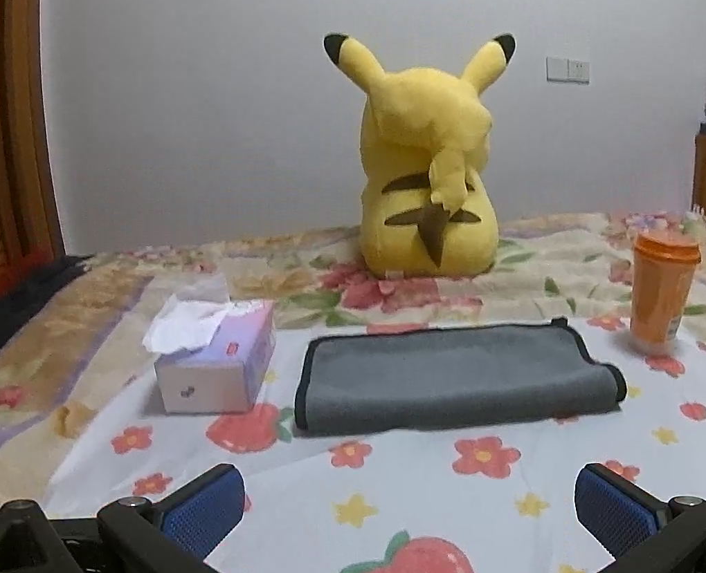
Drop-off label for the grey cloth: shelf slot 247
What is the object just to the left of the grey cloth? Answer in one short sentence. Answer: It is a box of tissues.
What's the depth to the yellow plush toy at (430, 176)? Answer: 769 mm.
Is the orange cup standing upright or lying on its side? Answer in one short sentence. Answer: The orange cup is standing upright.
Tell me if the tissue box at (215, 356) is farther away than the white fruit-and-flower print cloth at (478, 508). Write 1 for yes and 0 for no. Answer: 1
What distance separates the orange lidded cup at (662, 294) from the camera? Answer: 485 mm.
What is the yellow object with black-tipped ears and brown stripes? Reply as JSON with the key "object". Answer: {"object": "Pikachu plush toy"}
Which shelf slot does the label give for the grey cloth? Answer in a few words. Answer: Shelf slot 247
